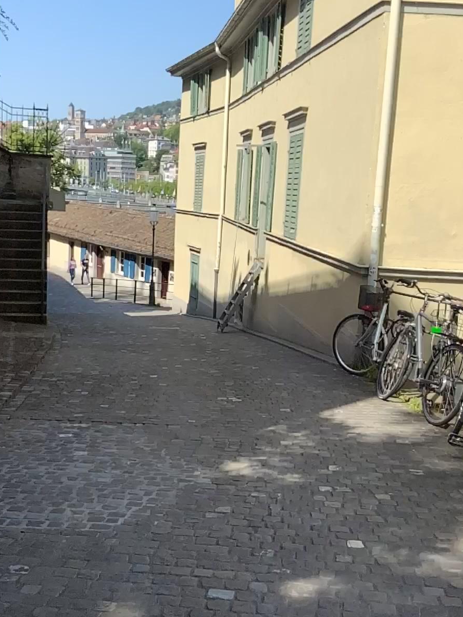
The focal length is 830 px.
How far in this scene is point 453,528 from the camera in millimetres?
4311

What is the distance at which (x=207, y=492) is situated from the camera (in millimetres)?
4814

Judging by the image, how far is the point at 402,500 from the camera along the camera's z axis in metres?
4.78

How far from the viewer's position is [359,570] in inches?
146

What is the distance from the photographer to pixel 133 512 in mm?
4407

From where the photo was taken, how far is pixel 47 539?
155 inches
